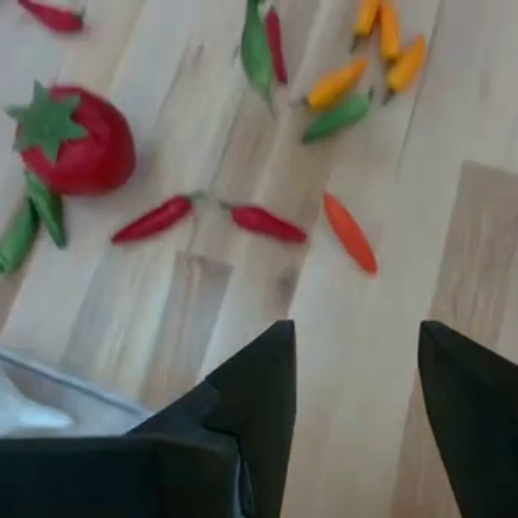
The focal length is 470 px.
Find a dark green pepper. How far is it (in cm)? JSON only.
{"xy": [46, 200], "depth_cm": 30.5}
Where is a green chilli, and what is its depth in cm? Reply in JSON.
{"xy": [350, 110], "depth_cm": 32.3}
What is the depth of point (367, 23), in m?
0.343
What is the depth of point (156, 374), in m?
0.291
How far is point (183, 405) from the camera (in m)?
0.068
